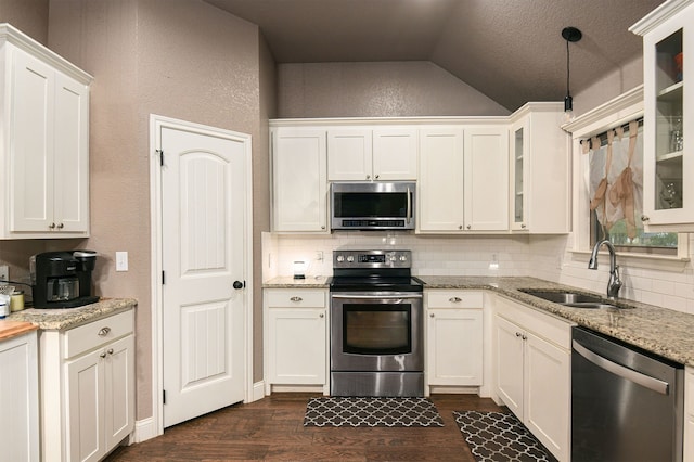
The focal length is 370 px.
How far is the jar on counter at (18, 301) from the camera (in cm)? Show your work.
Endpoints: (17, 290), (17, 312)
Actual span ~ 11.8 cm
Apparent span = 312 - 290 = 22 px
Depth = focal length * actual span / apparent span = 370 * 11.8 / 22 = 198.5 cm
